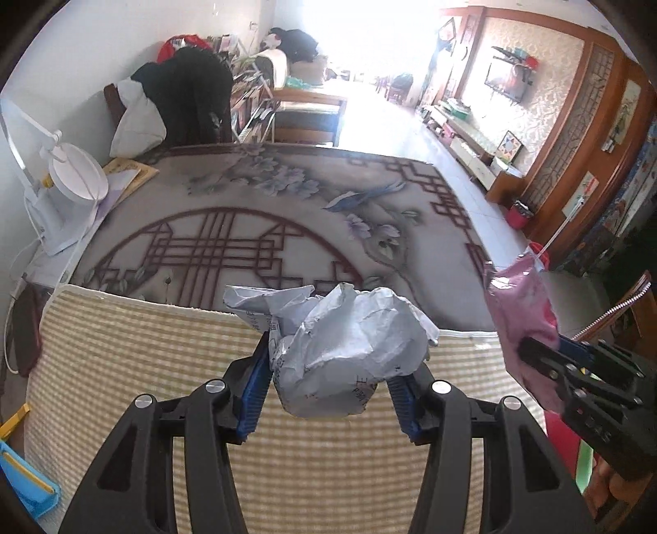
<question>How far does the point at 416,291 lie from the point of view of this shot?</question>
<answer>316 mm.</answer>
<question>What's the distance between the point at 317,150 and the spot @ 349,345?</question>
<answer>518 mm.</answer>
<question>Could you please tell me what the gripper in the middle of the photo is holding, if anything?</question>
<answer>A crumpled silvery-white wrapper</answer>
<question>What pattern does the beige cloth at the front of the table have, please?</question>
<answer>Small checks</answer>
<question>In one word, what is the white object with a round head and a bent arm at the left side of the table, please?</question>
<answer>Lamp</answer>
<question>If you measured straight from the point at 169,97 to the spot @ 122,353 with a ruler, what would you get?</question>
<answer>623 mm.</answer>
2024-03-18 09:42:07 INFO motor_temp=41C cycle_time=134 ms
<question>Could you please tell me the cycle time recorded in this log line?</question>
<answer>The recorded cycle time is 134 ms.</answer>
